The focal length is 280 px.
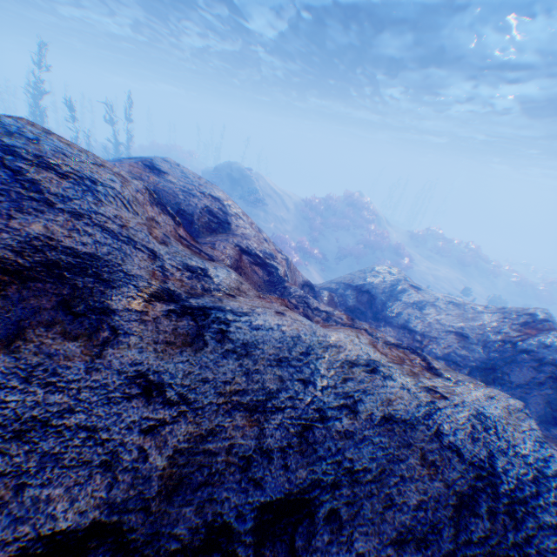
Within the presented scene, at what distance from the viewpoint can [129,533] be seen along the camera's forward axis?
59.0 inches

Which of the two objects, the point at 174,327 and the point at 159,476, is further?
the point at 174,327

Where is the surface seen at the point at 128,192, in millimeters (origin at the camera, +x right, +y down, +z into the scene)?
(-1512, -863, 2805)

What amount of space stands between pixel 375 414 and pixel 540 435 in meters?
1.36

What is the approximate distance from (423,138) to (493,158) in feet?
39.6

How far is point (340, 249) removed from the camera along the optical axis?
20.5 meters

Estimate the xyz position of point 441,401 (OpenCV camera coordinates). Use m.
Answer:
(1.46, 1.10, 2.49)

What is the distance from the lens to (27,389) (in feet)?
4.95

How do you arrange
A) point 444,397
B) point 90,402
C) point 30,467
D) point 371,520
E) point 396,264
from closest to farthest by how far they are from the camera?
point 30,467, point 90,402, point 371,520, point 444,397, point 396,264

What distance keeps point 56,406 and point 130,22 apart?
3041cm

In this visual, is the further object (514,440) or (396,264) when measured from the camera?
(396,264)

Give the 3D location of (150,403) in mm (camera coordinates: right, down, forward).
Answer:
(-819, 797, 1777)

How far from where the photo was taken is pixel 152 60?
32094 mm

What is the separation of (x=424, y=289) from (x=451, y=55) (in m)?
14.4

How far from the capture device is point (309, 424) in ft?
6.77

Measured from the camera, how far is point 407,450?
206 cm

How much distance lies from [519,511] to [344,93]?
3181 centimetres

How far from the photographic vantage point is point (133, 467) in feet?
5.16

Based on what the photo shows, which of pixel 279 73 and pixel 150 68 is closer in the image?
pixel 279 73

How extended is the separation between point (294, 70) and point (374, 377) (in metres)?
28.0

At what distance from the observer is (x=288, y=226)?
1980cm

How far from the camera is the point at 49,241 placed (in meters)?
1.97

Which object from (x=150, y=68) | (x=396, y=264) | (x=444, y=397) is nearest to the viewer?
(x=444, y=397)
